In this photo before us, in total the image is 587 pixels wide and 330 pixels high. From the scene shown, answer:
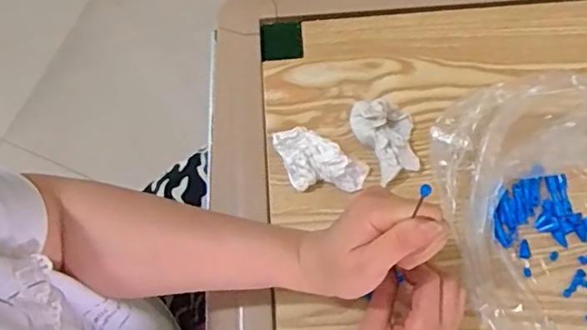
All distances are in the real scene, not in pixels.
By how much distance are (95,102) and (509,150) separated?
42.00 inches

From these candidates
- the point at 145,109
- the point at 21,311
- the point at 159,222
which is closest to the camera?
the point at 21,311

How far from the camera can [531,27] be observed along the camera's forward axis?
0.57 metres

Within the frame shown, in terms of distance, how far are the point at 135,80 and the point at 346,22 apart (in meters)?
0.87

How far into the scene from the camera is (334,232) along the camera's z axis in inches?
14.78

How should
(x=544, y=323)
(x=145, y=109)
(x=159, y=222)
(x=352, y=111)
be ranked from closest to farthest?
(x=159, y=222) < (x=544, y=323) < (x=352, y=111) < (x=145, y=109)

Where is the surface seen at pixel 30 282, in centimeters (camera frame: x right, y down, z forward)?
(-16.2, 7.2, 35.0)

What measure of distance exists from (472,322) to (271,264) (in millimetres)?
197

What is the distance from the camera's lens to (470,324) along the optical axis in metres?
0.49

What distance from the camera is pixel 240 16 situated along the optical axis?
0.60 metres

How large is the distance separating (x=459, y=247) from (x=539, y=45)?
22.3 centimetres

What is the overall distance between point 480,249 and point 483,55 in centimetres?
19.6

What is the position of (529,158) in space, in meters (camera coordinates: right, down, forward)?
(0.212, -0.006, 0.512)

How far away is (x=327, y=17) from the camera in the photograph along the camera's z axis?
0.59 meters

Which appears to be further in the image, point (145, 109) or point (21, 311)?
point (145, 109)

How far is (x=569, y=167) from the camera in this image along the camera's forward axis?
514mm

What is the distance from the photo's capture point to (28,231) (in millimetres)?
375

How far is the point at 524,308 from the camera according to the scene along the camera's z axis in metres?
0.49

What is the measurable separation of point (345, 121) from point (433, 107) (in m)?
0.09

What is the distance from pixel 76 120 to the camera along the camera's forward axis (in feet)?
4.33

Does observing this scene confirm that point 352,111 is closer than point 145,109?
Yes

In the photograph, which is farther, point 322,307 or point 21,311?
point 322,307

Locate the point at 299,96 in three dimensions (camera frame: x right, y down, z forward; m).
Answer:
(0.006, -0.067, 0.560)
